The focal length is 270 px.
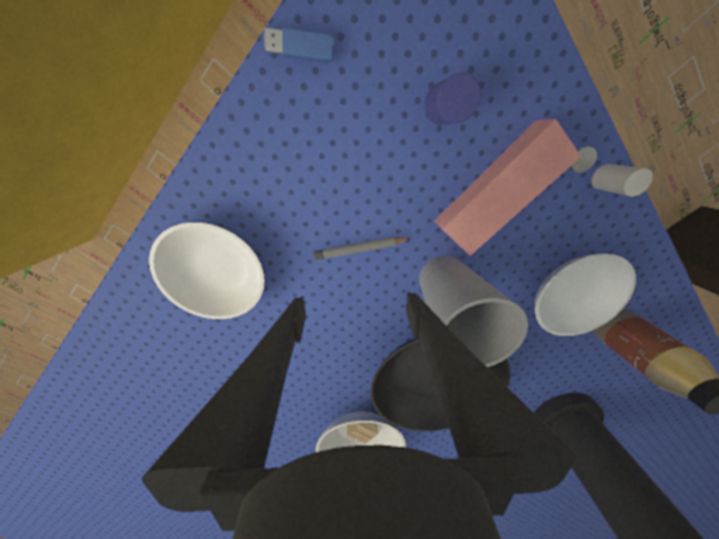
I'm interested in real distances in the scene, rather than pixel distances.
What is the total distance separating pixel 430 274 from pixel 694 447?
24.18 inches

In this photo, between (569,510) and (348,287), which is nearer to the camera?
(348,287)

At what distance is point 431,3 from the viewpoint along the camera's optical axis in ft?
0.597

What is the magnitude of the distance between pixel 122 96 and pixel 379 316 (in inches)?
32.38

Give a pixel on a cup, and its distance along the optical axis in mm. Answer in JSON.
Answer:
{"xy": [475, 323], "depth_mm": 241}

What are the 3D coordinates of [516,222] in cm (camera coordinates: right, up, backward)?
(14.9, 4.5, -25.6)

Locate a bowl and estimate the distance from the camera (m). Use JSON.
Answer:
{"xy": [207, 270], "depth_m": 0.259}

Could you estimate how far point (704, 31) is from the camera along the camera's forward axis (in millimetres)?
806

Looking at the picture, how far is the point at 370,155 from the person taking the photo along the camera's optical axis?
223 millimetres

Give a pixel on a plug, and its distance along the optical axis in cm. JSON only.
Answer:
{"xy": [299, 44], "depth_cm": 18.1}

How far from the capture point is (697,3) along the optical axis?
30.51 inches

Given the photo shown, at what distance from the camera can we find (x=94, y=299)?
0.896ft

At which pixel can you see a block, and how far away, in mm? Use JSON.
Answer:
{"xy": [509, 184], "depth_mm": 216}

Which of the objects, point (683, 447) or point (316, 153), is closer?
point (316, 153)

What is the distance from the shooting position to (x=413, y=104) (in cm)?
20.8

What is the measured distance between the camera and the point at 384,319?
0.988ft

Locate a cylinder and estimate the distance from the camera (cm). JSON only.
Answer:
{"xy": [452, 100], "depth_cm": 17.8}

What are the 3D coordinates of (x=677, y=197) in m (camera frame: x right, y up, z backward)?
(1.228, 0.279, -1.037)

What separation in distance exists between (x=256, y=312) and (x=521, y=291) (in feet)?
0.947

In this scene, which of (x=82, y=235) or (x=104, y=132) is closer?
(x=104, y=132)

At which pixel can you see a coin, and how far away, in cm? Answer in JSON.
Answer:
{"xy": [586, 159], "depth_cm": 23.1}

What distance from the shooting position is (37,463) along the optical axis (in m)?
0.391

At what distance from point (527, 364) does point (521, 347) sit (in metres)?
0.033
